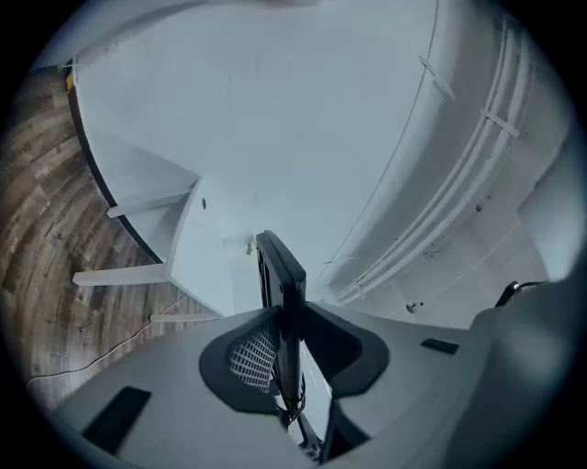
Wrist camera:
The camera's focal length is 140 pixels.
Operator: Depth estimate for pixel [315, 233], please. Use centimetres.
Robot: 153 cm
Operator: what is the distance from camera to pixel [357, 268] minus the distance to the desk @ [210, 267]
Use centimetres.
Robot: 248 cm
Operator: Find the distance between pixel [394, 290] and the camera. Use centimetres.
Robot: 267 cm
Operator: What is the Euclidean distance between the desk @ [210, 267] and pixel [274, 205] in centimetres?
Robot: 64 cm
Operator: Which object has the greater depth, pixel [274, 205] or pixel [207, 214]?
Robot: Pixel [274, 205]
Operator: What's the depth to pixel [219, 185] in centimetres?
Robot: 81 cm
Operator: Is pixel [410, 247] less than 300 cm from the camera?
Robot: Yep
